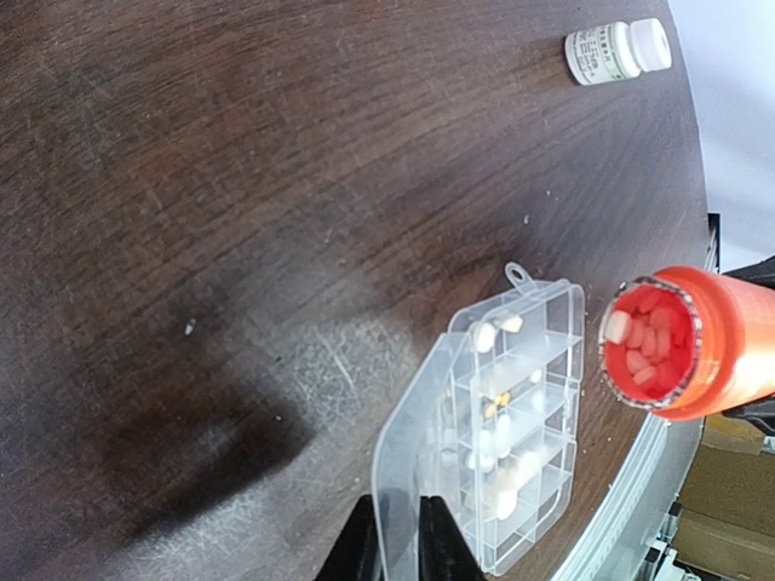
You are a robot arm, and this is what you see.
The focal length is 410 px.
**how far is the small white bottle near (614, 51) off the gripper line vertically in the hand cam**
13.3 centimeters up

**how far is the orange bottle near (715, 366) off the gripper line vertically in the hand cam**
3.2 centimeters up

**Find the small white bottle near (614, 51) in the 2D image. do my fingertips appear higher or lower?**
Lower

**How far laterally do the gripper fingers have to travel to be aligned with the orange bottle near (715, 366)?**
9.0 centimeters to the right

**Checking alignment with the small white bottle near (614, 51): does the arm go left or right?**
Right

